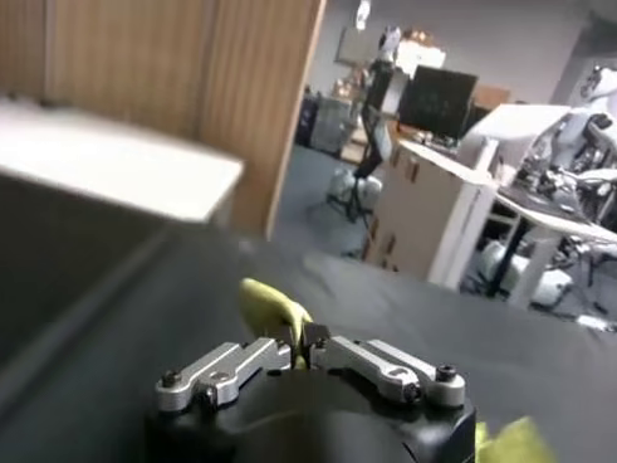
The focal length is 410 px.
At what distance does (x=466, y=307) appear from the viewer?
631 millimetres

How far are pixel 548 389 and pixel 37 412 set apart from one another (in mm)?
516

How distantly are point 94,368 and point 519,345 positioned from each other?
1.709ft

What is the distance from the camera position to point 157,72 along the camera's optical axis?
1325mm

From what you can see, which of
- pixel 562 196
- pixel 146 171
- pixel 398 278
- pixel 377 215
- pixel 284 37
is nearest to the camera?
pixel 398 278

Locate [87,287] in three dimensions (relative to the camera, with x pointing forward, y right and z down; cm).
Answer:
(41.9, -23.4, 5.9)

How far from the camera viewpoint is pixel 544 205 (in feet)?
5.346

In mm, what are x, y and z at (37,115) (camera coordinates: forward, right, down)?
(1023, -709, -304)

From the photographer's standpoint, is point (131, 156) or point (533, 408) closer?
point (533, 408)

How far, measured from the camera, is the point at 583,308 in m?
3.056

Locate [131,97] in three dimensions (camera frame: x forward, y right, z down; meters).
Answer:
(1.338, -0.594, -0.448)

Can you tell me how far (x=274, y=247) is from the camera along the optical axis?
644 mm

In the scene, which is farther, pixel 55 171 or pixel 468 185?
pixel 468 185

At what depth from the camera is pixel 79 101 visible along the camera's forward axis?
1.314m

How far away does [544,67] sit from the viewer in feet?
20.201

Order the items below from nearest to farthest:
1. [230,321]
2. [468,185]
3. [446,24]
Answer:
[230,321] → [468,185] → [446,24]

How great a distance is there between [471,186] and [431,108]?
1108 millimetres

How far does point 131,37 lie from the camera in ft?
4.180

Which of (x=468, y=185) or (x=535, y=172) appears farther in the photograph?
(x=535, y=172)

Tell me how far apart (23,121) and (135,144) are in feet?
0.858

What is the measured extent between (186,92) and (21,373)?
4.013 ft

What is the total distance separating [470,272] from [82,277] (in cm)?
311.8

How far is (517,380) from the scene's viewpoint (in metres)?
0.488
